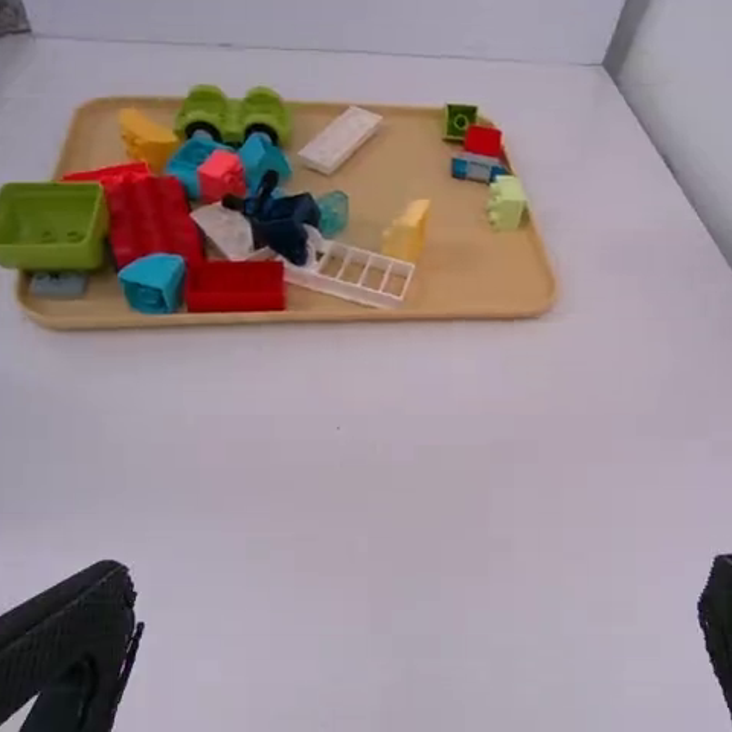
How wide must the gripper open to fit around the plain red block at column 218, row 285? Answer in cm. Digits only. 3.3
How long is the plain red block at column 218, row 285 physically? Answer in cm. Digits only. 6.3
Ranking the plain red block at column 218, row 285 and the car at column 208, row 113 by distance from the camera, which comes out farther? car
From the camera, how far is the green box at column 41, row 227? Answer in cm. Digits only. 40.5
